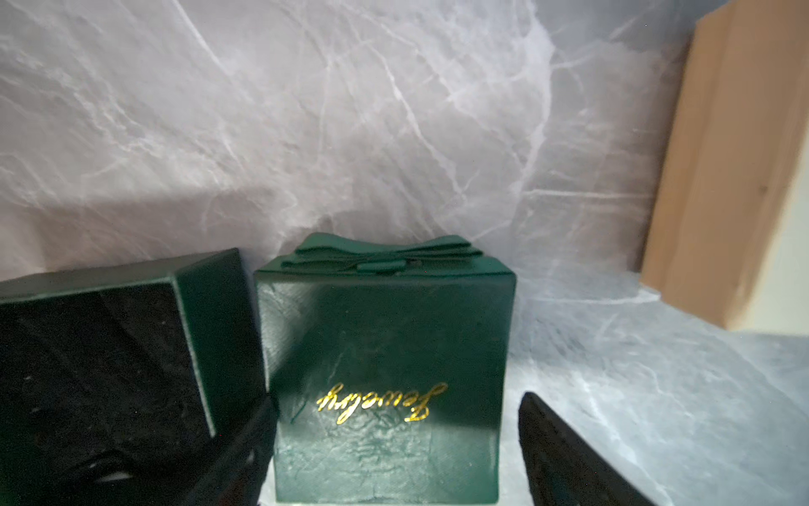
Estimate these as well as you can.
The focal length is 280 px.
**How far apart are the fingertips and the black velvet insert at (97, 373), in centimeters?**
approx. 10.2 cm

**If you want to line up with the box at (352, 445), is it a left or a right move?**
left

